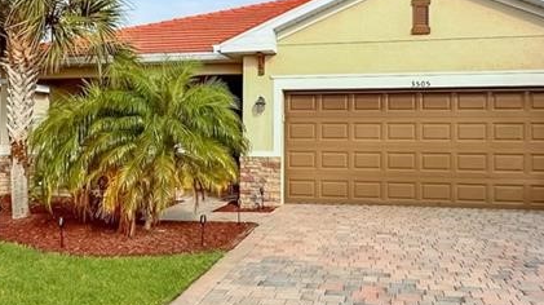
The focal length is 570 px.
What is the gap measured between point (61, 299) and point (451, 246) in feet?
17.5

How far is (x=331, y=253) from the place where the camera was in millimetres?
8102

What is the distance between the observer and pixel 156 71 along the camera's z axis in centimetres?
933

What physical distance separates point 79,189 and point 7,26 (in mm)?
3254

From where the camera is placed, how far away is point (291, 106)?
482 inches

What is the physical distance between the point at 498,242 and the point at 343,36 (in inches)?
202

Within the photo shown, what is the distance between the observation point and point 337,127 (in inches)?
473

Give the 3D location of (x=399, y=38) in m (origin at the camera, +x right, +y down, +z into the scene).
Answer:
(2.61, -2.35, 11.43)

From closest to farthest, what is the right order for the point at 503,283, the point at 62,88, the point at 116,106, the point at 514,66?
the point at 503,283
the point at 116,106
the point at 514,66
the point at 62,88

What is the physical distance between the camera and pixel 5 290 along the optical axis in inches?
251

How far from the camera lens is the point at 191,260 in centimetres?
767

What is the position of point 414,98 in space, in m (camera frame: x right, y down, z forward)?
(2.91, -1.12, 11.60)

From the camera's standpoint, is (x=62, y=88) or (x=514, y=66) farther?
(x=62, y=88)

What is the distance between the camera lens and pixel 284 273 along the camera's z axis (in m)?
7.20

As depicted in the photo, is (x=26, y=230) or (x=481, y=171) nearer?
(x=26, y=230)

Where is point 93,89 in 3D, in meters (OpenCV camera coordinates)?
(-2.86, -1.03, 9.18)

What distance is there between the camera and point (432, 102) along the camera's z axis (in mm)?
11520

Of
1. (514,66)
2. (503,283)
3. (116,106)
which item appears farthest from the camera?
(514,66)

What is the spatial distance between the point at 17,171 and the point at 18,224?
91 cm

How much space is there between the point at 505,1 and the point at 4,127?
11094 mm

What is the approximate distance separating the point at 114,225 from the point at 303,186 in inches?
166

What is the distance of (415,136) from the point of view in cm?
1165

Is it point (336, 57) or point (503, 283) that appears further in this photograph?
point (336, 57)
